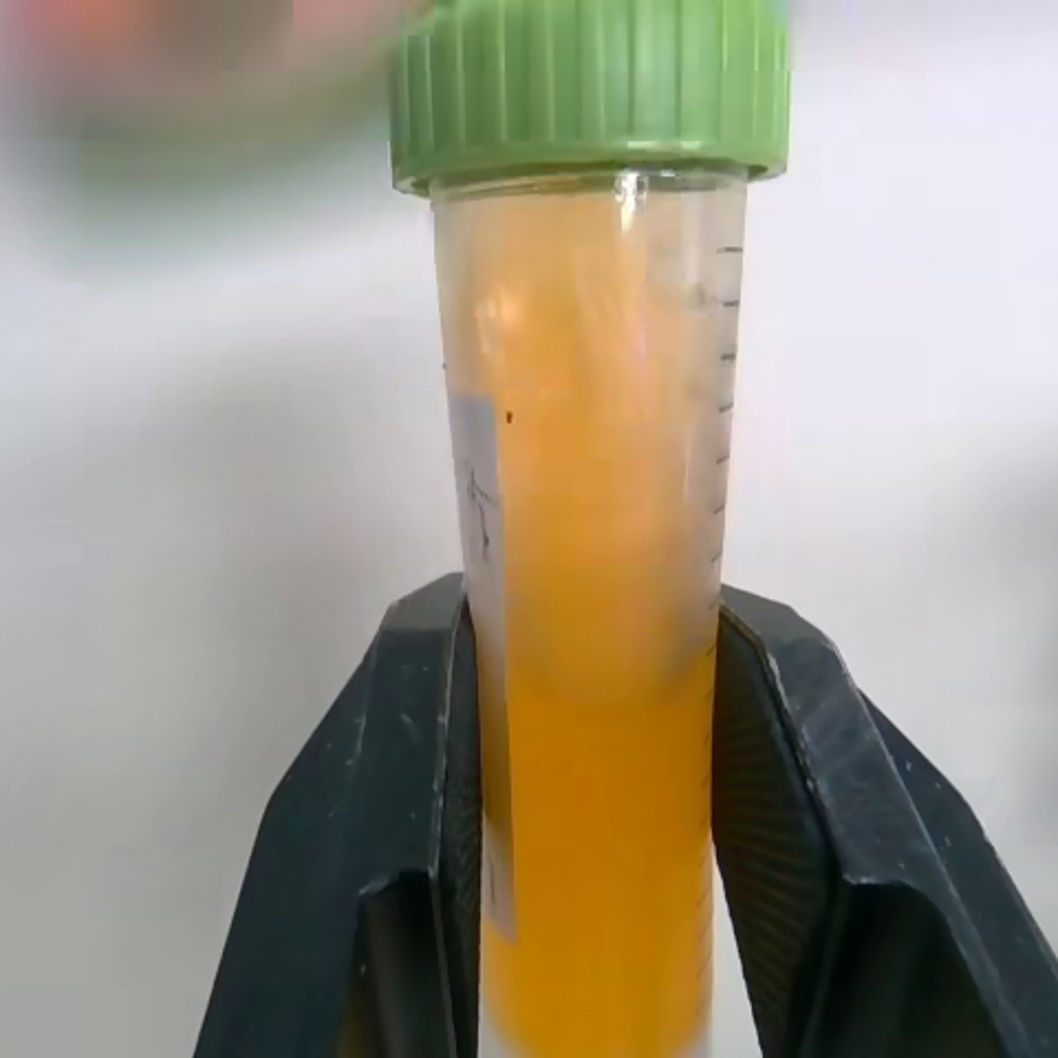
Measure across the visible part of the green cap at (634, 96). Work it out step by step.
Actual size ≈ 3.0 cm
Opposite edges: (393, 96), (787, 96)
Size in the image = 787 − 393 = 394 px
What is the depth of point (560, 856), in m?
0.080
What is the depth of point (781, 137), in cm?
6.7
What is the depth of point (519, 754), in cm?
7.8
